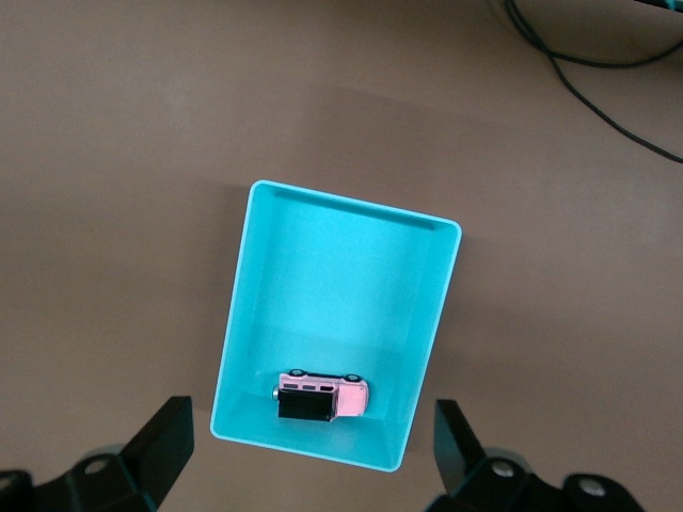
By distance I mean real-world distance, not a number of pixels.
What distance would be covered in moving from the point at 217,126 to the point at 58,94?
21.5cm

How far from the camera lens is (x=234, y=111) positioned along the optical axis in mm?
542

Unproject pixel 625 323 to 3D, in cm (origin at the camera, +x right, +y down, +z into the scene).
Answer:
(39.9, 9.4, 58.0)

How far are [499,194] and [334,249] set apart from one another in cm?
23.5

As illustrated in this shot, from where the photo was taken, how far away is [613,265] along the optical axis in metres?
0.57

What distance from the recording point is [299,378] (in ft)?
1.88

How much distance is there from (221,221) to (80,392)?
336 millimetres

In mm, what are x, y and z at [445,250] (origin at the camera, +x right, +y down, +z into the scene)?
(121, -9, 493)

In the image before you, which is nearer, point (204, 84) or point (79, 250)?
point (204, 84)

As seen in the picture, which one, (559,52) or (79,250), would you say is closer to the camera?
(559,52)

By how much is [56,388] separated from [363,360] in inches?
17.96

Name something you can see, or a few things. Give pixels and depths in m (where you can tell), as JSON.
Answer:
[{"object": "jeep", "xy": [322, 396], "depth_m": 0.551}, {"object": "bin", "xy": [240, 321], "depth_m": 0.529}, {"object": "cable", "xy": [600, 64]}]

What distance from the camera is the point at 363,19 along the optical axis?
1.718ft

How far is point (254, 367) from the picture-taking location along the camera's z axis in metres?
0.60

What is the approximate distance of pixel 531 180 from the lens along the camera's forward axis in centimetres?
55.2

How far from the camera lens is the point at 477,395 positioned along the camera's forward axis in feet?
1.96

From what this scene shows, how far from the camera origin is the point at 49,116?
1.791 ft
